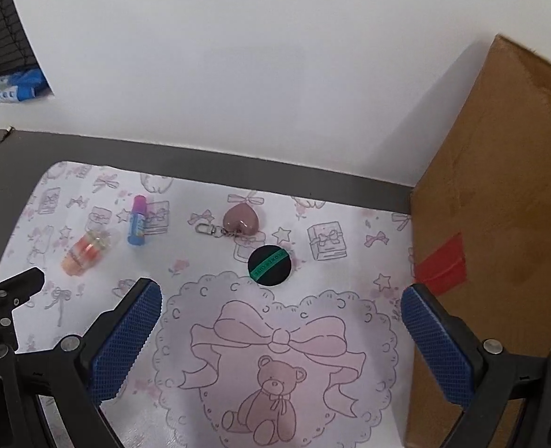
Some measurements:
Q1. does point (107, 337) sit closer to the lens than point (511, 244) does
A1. Yes

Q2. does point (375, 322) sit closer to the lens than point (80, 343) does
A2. No

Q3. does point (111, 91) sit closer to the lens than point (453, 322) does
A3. No

